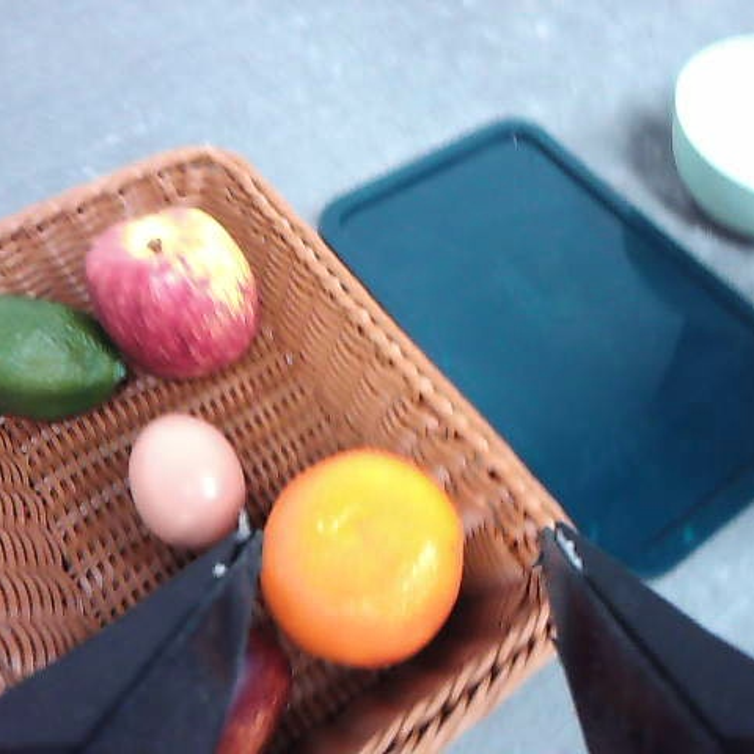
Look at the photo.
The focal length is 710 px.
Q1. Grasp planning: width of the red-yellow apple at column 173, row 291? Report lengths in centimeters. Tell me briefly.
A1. Close to 6.8 cm.

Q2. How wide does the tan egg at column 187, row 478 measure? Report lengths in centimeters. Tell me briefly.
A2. That'd be about 4.5 cm.

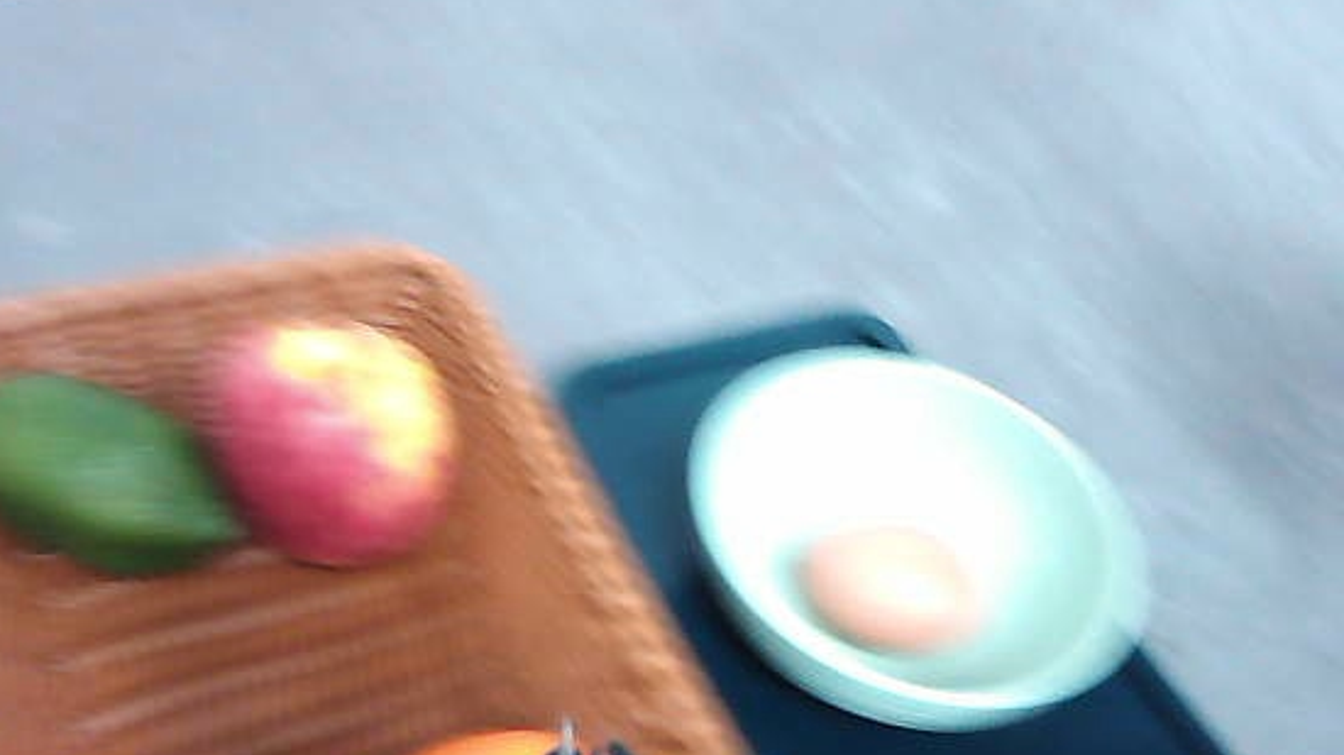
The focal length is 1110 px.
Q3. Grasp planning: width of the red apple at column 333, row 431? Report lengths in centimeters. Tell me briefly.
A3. Close to 7.2 cm.

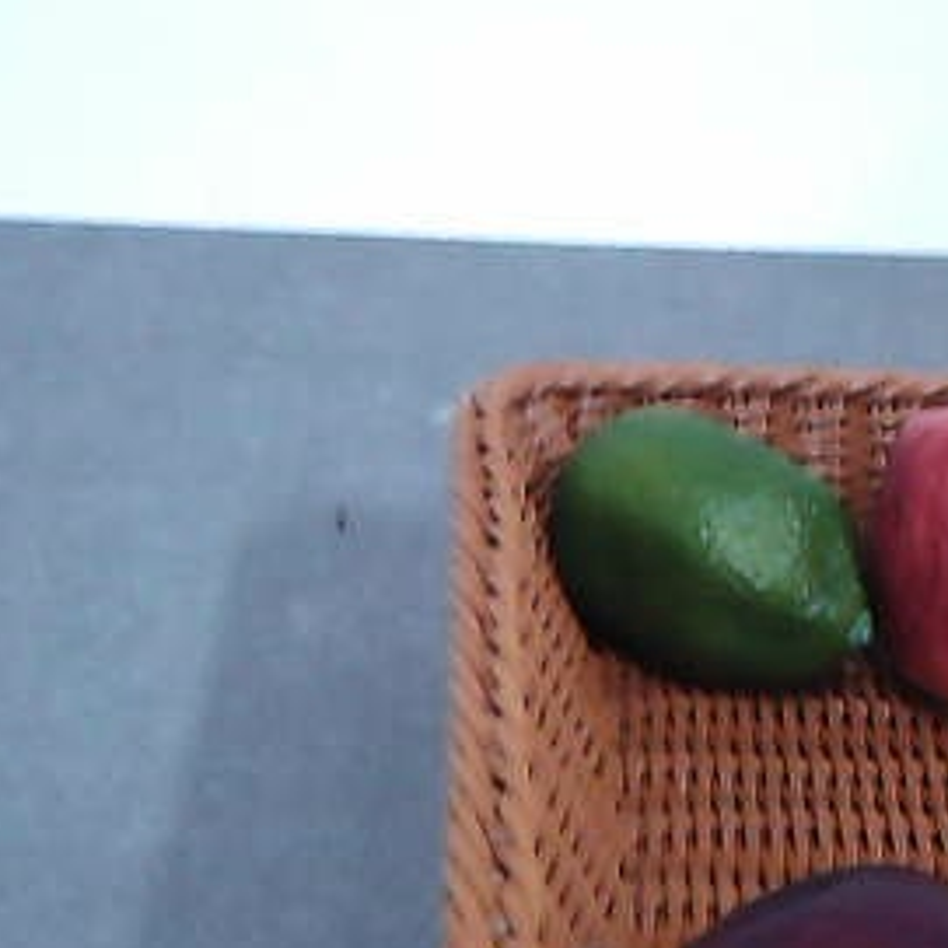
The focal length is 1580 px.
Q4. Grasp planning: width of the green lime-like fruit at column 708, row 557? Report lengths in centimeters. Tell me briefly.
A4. Close to 8.0 cm.

